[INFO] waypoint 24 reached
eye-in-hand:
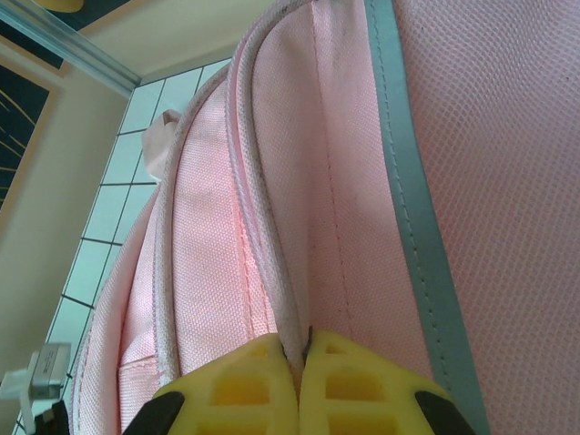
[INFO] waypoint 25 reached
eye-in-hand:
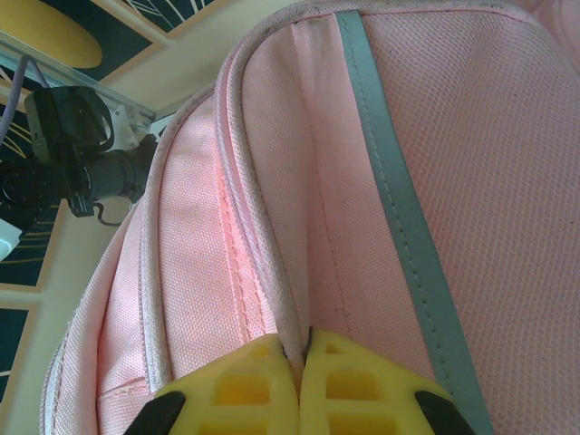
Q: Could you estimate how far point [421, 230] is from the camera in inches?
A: 4.6 inches
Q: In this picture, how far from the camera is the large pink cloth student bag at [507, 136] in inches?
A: 5.1 inches
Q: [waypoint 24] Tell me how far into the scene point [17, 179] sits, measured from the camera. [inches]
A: 23.2 inches
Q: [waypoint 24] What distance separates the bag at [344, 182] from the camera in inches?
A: 5.1 inches
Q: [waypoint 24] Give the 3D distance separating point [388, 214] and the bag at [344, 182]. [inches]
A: 0.8 inches
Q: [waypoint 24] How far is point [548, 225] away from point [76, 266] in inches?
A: 26.2 inches
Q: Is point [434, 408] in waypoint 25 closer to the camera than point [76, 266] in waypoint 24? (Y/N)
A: Y
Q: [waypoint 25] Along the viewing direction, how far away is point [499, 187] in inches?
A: 4.9 inches
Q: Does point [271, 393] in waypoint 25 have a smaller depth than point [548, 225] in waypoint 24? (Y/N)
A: Y
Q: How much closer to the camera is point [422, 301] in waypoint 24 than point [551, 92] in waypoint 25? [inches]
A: 0.9 inches
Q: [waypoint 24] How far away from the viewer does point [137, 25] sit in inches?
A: 22.4 inches
